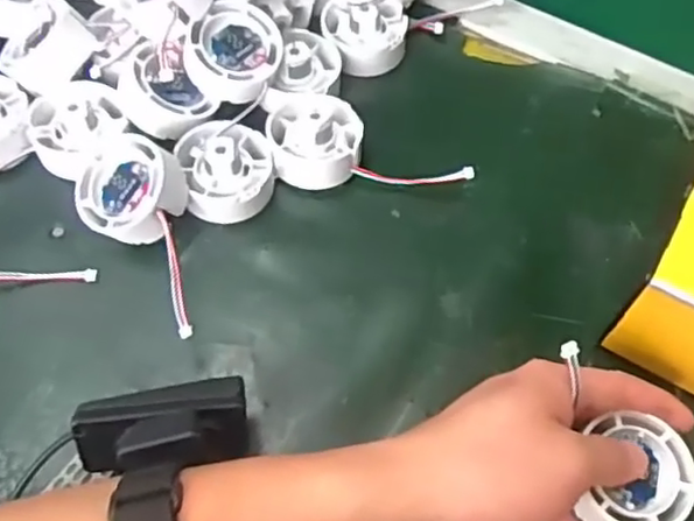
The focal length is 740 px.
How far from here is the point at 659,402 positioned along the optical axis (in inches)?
12.89

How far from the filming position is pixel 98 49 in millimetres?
445

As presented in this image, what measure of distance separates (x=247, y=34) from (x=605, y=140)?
0.741ft

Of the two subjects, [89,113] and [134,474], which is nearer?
[134,474]

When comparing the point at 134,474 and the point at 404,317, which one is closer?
the point at 134,474

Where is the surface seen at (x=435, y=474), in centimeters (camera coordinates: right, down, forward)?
(3.3, 7.9, 27.0)

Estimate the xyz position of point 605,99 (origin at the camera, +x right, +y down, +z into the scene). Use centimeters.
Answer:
(16.7, -10.3, 46.6)

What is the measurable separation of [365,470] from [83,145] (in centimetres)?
25.1

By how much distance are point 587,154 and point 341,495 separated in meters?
0.275

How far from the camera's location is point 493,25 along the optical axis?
50.4 cm

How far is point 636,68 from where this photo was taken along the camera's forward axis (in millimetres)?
488

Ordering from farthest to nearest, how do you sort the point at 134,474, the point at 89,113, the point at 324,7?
the point at 324,7, the point at 89,113, the point at 134,474

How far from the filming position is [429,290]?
39.4cm

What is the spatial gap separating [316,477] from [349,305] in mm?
133

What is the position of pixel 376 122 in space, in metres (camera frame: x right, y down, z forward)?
(0.021, -0.096, 0.516)

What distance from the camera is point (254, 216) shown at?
424mm

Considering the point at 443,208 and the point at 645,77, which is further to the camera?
the point at 645,77

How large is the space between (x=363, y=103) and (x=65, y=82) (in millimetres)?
187

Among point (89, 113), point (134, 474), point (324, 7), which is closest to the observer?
point (134, 474)

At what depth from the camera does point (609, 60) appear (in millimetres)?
489

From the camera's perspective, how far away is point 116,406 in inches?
12.44

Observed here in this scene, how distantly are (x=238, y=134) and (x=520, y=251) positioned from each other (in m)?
0.174

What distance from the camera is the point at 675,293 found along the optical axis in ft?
1.039
